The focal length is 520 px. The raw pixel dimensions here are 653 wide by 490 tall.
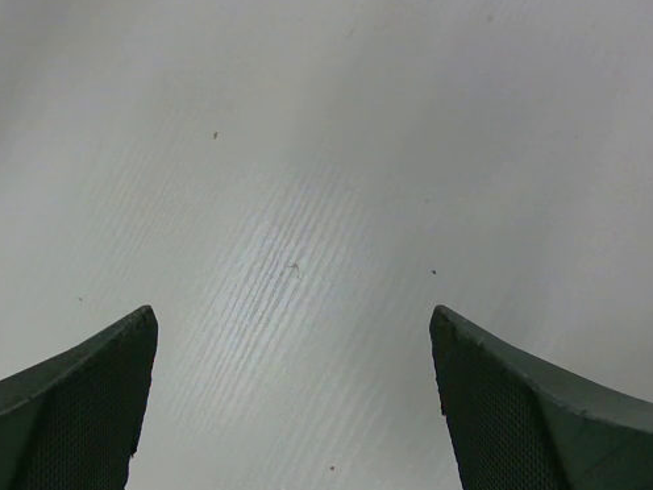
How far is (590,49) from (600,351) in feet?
0.43

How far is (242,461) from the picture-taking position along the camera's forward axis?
0.26 metres

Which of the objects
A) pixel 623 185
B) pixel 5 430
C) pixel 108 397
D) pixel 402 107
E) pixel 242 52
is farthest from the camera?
pixel 242 52

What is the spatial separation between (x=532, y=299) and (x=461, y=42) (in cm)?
12.4

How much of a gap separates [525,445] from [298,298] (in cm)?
17.3

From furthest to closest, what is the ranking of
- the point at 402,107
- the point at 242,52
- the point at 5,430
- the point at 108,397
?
the point at 242,52
the point at 402,107
the point at 108,397
the point at 5,430

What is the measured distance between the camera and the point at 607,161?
229 mm

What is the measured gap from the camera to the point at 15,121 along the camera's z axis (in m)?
0.31

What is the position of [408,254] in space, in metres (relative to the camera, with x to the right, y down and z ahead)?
(0.038, 0.005, 0.245)

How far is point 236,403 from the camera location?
258mm

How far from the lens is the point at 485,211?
239mm

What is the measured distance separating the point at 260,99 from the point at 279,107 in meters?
0.01

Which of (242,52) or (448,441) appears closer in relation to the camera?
(448,441)

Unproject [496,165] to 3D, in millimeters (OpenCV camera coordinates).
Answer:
(78, -36, 239)

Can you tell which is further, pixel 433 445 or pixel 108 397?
pixel 433 445

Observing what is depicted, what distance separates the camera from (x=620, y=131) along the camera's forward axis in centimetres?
22.9

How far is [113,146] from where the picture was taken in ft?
0.94

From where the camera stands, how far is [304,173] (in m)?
0.26

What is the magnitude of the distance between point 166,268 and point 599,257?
209mm

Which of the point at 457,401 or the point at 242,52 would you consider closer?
the point at 457,401

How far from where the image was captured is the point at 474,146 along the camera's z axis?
0.24m

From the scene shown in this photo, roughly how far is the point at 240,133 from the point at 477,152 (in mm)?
120

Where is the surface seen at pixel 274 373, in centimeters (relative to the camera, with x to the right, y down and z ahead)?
(-2.6, 6.4, 25.5)
